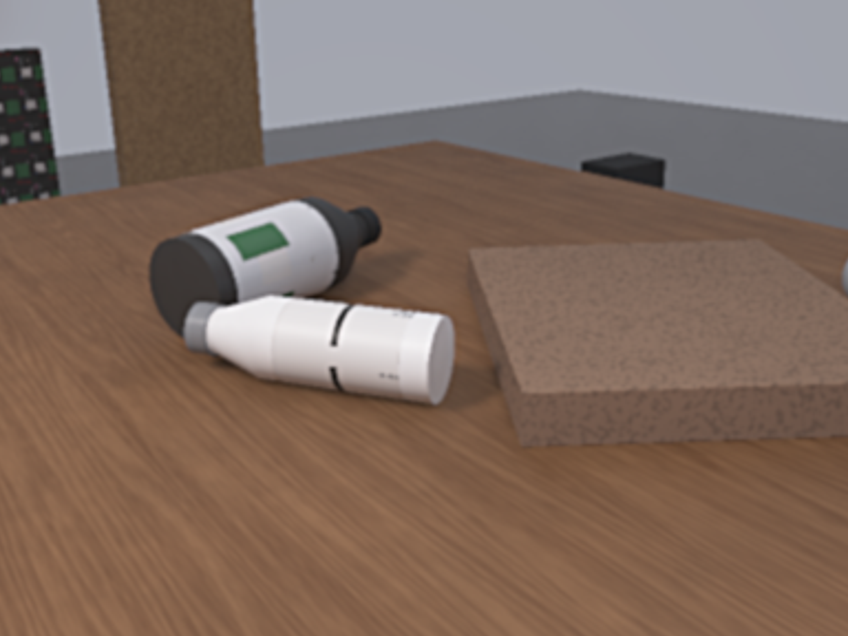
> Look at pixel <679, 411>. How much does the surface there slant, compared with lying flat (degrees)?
Approximately 90°.
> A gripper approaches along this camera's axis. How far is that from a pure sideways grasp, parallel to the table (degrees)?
Approximately 21°.
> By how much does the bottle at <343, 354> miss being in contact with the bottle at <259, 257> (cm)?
Approximately 0.5 centimetres.
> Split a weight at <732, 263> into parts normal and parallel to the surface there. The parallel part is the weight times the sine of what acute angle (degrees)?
Approximately 0°.
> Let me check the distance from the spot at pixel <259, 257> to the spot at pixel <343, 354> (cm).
Approximately 12.3 centimetres.
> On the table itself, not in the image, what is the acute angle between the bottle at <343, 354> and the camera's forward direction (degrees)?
Approximately 71°.
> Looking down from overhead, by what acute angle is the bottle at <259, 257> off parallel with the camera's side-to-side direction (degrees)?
Approximately 54°.
